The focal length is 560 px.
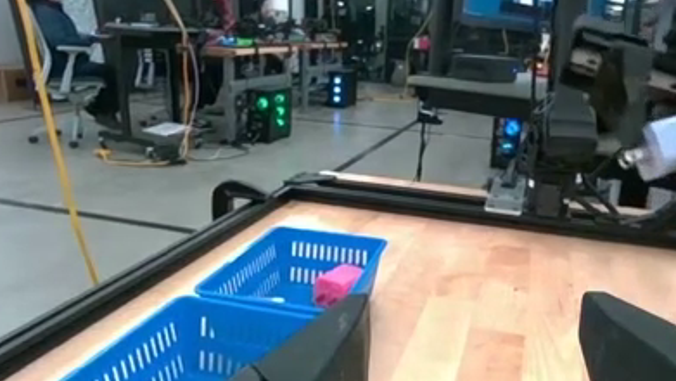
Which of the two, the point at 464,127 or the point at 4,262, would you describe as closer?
the point at 4,262

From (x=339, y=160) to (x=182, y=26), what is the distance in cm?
123.2

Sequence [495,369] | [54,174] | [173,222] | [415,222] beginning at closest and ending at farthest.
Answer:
[495,369], [415,222], [173,222], [54,174]

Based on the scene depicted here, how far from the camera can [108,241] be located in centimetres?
245.8

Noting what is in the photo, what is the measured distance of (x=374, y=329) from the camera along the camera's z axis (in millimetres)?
496

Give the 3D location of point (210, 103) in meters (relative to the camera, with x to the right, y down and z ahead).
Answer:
(-0.860, -0.597, 4.057)

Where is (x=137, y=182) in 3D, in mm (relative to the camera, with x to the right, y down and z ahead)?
(-1059, -37, 3200)

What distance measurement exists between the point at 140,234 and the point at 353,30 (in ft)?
10.71

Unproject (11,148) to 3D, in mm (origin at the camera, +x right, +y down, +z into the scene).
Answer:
(-2008, -257, 3814)

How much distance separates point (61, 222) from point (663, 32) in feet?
8.95

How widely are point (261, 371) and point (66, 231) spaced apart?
9.054ft

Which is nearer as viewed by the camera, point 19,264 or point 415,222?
point 415,222

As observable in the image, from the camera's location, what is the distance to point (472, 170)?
10.525ft

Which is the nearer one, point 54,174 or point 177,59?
point 54,174

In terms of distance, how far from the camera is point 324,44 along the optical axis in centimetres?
471.9

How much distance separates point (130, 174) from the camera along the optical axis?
3.34 meters

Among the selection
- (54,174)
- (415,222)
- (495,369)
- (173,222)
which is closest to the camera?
(495,369)

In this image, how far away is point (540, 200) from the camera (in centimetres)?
73.3

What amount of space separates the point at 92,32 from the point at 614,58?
432.9 cm

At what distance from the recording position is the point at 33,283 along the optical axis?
6.951 feet

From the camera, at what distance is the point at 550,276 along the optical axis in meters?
0.60

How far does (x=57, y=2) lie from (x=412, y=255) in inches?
150.66

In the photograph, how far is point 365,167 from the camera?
11.221 ft
